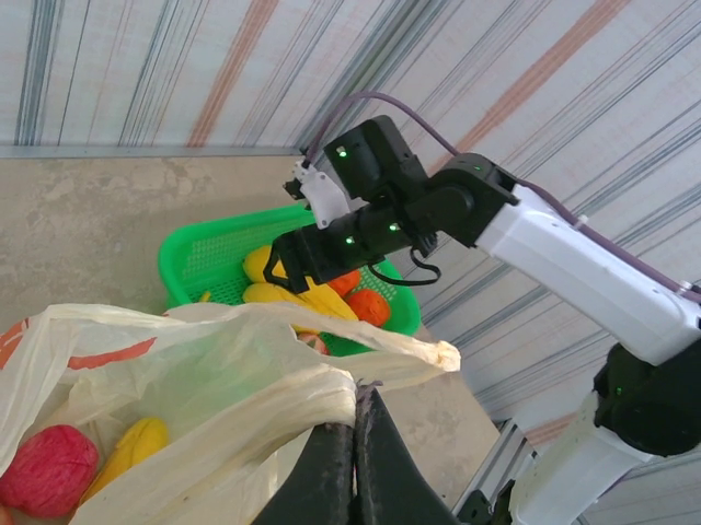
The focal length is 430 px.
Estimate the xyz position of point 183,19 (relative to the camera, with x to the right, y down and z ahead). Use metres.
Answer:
(-0.219, -0.325, 0.569)

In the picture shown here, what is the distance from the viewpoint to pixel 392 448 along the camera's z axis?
0.068 meters

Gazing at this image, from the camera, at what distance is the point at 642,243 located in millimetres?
667

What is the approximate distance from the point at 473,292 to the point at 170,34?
2.215 ft

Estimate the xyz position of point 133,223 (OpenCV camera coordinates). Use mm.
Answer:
(-295, -50, 589)

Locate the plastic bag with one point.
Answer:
(208, 383)

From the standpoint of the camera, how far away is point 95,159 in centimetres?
61.5

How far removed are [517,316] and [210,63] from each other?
2.262 ft

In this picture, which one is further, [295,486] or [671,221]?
[671,221]

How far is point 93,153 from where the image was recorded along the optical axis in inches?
24.87

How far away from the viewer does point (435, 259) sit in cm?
88.6

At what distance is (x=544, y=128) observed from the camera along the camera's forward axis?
717mm

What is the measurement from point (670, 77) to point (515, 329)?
469 mm

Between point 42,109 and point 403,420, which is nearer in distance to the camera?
point 42,109

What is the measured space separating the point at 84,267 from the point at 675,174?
0.822 meters

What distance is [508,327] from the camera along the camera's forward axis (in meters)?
0.818

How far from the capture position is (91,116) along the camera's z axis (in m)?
0.609

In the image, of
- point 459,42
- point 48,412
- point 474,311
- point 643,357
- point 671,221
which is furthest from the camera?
point 474,311
